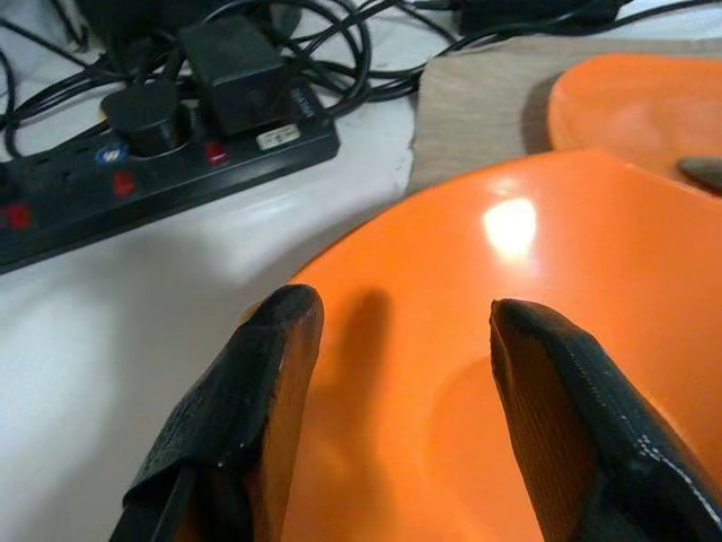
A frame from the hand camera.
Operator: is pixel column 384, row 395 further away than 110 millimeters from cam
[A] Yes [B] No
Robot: A
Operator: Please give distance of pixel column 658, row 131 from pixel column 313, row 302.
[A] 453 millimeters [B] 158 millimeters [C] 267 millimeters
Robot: C
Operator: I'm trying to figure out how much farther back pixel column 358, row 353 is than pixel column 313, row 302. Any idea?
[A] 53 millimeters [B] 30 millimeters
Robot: A
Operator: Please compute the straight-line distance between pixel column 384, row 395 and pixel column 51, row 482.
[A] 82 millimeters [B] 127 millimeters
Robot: B
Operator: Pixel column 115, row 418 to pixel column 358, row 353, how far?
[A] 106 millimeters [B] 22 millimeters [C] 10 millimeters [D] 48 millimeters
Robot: A
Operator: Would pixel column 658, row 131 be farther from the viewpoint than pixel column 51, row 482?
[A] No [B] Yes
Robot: B
